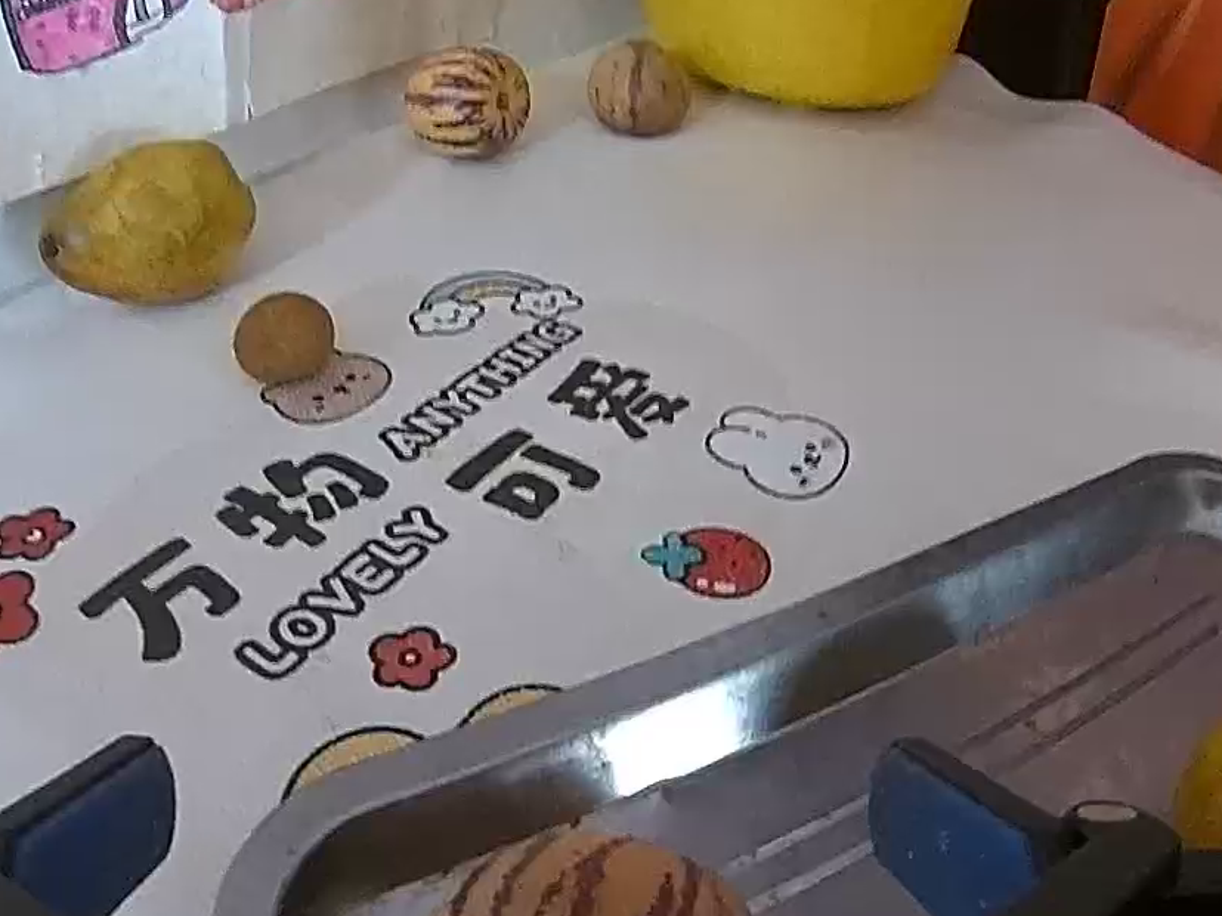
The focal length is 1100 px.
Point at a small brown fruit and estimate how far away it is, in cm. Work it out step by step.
Position in the image: (639, 87)
Opposite edges: (588, 88), (690, 88)
Size in the image = 690 - 588 = 102 px
Actual size ≈ 4.7 cm
Depth = focal length × actual size / size in the image = 1100 × 4.7 / 102 = 50.7 cm
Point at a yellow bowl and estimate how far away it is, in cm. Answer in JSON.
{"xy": [810, 21], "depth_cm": 47.1}
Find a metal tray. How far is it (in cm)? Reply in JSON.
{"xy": [1073, 641], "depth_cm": 24.4}
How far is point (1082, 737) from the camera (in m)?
0.222
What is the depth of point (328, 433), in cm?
30.6
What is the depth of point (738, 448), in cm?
30.6
